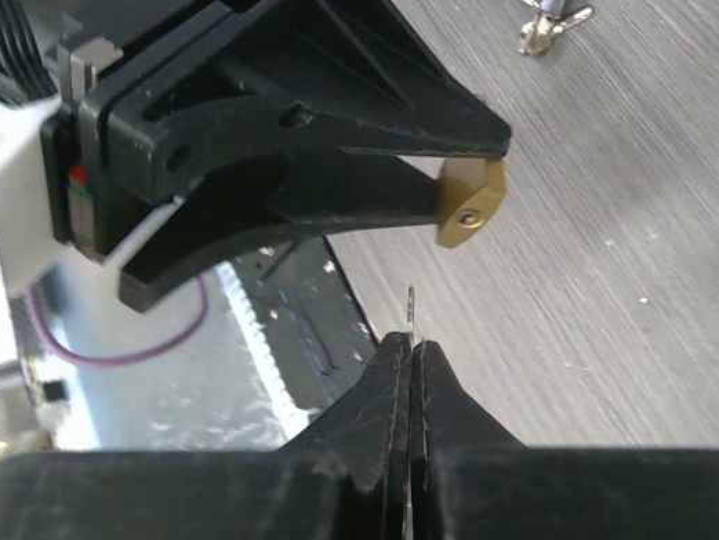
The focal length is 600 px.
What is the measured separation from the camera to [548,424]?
329 millimetres

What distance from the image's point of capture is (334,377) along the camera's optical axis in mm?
451

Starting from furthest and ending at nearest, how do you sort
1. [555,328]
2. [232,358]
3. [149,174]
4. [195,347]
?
[195,347], [232,358], [555,328], [149,174]

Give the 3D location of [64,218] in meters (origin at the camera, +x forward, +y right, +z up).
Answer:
(0.163, -0.075, 0.013)

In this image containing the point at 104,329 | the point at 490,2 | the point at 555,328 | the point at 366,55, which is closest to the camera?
the point at 366,55

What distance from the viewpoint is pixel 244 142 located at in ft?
0.499

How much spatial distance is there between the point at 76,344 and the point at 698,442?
722 millimetres

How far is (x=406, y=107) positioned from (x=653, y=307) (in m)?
0.182

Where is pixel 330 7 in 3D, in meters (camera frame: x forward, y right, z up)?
(0.174, -0.008, 0.076)

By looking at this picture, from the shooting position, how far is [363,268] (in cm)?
42.9

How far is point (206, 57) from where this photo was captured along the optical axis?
14.3cm

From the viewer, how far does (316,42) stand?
181 mm

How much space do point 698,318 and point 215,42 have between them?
0.246 m

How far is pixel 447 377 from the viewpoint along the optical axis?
0.364 ft

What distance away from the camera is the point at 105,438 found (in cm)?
72.8

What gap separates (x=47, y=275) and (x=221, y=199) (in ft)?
2.385

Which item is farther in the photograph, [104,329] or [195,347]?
[104,329]

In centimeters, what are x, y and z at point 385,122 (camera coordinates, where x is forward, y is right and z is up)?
(17.3, 0.8, 4.3)

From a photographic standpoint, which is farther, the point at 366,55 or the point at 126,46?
the point at 366,55

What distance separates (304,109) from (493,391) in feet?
0.816

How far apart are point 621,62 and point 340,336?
0.263m

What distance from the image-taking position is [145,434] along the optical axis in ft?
2.164

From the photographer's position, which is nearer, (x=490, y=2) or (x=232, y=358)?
(x=490, y=2)
